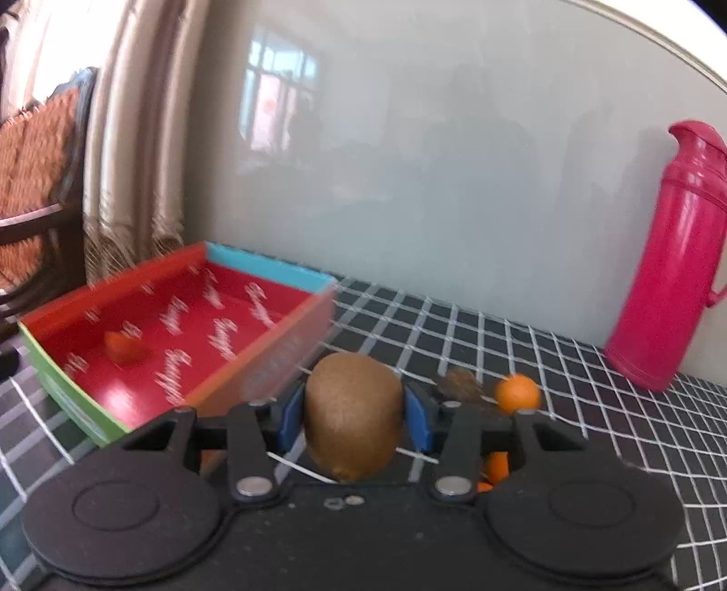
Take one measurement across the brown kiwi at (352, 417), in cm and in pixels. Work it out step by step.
Physical size ≈ 3.4 cm
Edges: (305, 417), (402, 417)
Size in pixels = 402 − 305 = 97 px
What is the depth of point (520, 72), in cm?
35.8
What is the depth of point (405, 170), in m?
0.468
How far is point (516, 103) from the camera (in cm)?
38.0
